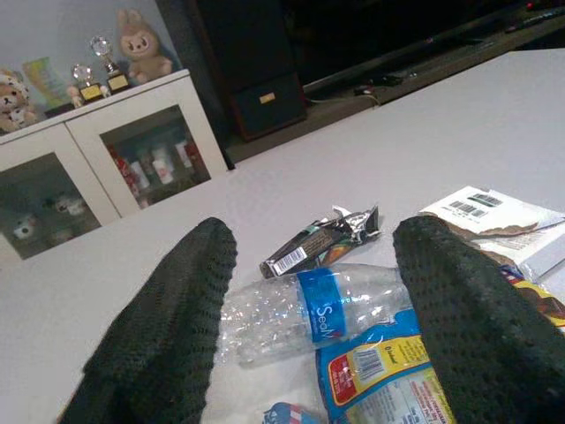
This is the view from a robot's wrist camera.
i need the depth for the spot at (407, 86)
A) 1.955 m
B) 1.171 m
B
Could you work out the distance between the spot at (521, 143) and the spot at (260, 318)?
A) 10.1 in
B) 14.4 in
B
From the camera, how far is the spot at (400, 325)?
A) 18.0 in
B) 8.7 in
B
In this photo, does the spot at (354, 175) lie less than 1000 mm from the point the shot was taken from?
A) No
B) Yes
B
